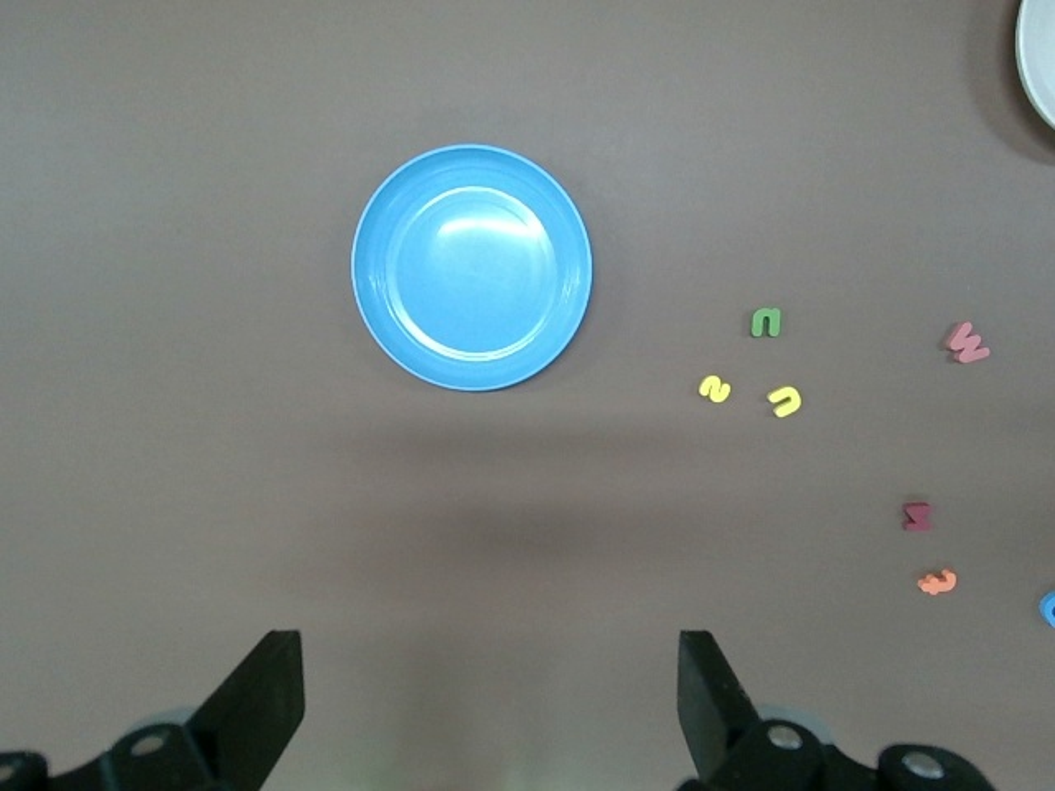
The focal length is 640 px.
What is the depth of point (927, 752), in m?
0.10
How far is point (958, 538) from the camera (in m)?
0.57
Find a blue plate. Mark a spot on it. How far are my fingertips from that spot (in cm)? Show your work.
Where the fingertips would meet: pixel (492, 644), depth ≈ 16.4 cm
Blue plate: pixel (470, 248), depth ≈ 53.5 cm
Forward = object depth − fingertip depth = 53.5 − 16.4 = 37.1 cm
Right of the fingertips ≈ -4.2 cm
Down from the fingertips ≈ -19.2 cm
Distance = √(forward² + right² + down²) = √(37.1² + (-4.2)² + (-19.2)²) = 42.0 cm
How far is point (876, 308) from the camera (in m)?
0.54
